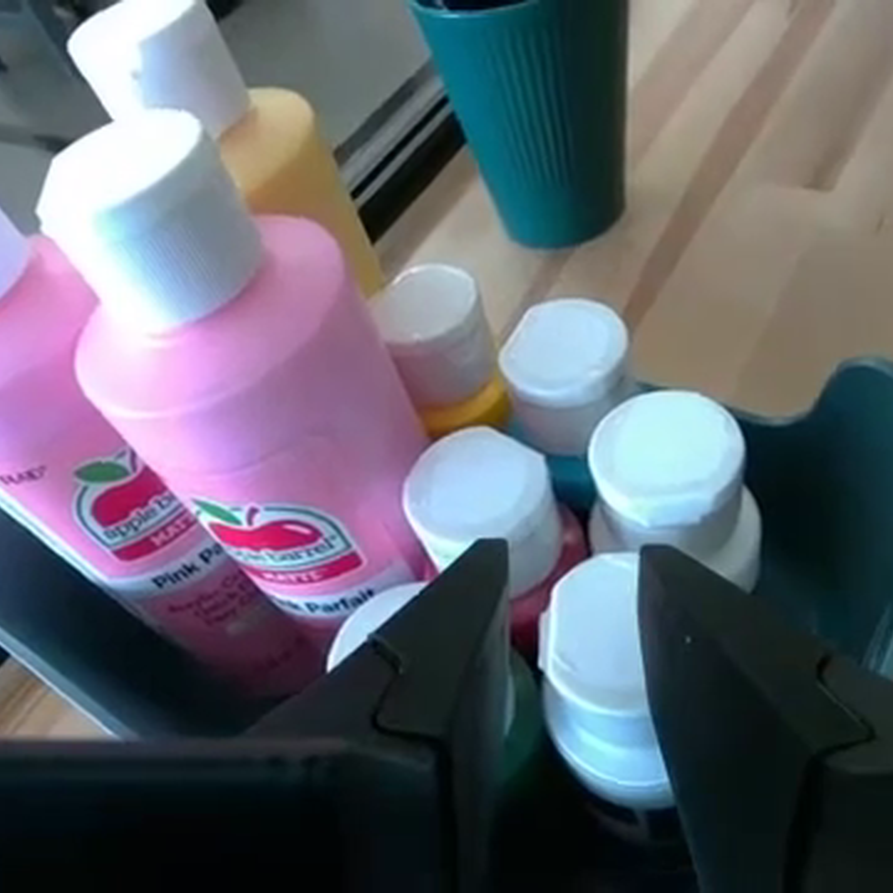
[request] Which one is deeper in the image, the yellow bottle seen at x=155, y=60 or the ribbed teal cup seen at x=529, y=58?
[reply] The ribbed teal cup
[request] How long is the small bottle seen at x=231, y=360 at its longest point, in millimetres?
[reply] 94 millimetres
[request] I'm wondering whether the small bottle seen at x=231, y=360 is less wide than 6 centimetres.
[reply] Yep
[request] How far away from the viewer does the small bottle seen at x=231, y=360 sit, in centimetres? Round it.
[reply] 12 centimetres
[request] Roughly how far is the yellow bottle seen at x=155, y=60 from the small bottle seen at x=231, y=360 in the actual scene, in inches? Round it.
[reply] 3 inches
